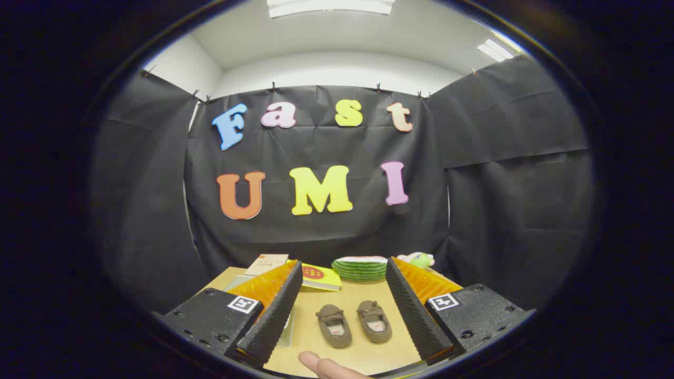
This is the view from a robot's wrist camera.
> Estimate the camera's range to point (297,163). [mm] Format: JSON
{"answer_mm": 1014}
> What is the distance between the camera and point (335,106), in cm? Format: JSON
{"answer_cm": 107.5}
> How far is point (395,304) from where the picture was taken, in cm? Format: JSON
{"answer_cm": 49.2}
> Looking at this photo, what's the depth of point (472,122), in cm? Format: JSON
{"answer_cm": 76.6}
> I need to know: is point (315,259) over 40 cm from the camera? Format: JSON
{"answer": true}
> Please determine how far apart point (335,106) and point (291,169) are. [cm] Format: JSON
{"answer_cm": 61.1}
